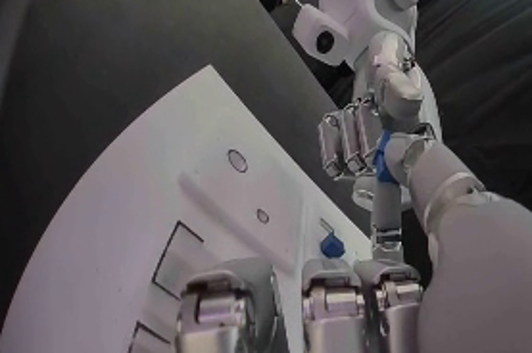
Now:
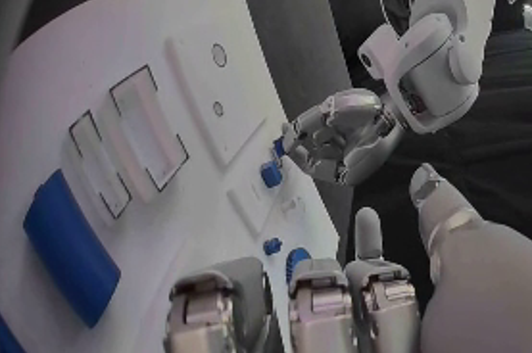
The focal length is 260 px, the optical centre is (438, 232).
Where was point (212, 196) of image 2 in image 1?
[296, 309]
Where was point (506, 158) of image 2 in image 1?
[506, 106]
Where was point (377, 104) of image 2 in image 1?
moved
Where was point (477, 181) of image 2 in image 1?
[488, 141]
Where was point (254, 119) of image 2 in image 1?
[295, 205]
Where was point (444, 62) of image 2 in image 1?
moved
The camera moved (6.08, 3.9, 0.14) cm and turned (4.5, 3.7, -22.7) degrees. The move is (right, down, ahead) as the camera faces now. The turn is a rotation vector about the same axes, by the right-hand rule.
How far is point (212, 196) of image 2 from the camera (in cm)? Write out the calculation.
Same point in image 1: (296, 309)
Lens distortion: too large to triangulate
Depth ≈ 17.8 cm
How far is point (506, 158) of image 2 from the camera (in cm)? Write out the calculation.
Same point in image 1: (506, 106)
Lens distortion: too large to triangulate
Depth ≈ 111.8 cm
